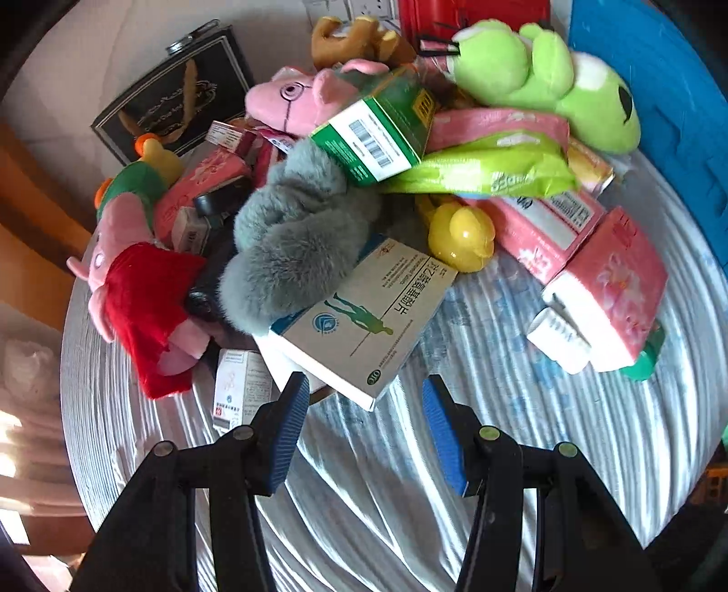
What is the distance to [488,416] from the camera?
0.546 ft

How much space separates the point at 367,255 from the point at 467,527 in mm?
202

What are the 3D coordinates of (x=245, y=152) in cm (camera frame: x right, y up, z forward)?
(-12.6, 16.6, 25.5)

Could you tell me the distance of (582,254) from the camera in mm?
152

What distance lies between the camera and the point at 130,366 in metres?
0.225

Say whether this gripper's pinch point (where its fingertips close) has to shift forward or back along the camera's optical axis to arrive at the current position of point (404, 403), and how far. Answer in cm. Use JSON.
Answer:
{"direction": "forward", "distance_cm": 4.9}

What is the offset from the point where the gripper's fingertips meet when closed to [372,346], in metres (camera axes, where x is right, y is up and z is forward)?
(0.006, 0.013, 0.016)

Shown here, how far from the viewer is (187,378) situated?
20.2 cm

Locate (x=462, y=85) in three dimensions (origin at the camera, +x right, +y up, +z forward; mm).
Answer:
(95, 208, 194)

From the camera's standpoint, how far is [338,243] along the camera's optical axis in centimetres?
16.7

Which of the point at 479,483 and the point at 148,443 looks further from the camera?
the point at 148,443

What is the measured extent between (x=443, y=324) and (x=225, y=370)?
0.529ft

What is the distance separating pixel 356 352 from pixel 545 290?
151 mm

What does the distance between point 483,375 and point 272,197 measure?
18.3cm

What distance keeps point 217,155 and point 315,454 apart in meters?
0.306

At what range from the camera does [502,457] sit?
2.45 inches

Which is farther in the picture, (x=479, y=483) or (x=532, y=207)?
(x=532, y=207)

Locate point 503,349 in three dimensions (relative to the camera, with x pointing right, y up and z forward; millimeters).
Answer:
(101, -32, 181)

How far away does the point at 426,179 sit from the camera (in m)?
0.168

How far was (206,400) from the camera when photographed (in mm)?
200

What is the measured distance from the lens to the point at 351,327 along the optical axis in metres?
0.152

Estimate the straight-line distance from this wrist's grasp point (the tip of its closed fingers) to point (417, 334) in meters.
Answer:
0.043

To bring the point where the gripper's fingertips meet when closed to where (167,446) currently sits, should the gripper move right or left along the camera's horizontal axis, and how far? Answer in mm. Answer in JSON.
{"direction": "left", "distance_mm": 59}

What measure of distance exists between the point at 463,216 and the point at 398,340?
0.319ft
